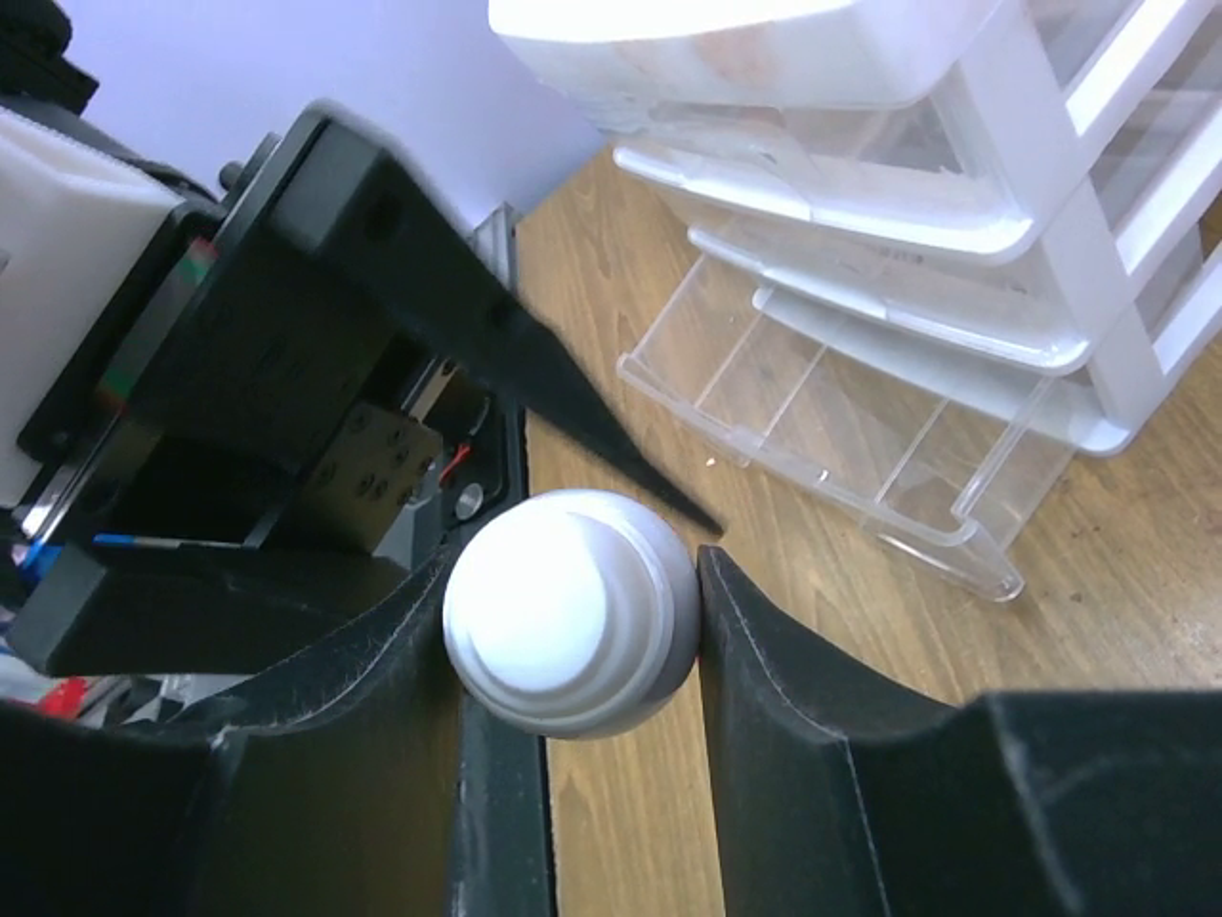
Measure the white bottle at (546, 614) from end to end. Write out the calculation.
Real span: about 3.8 cm
Edges: (443, 614), (697, 614)
Span in the image = 697 - 443 = 254 px
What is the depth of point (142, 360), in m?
0.12
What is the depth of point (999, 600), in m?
0.30
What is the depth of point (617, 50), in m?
0.24
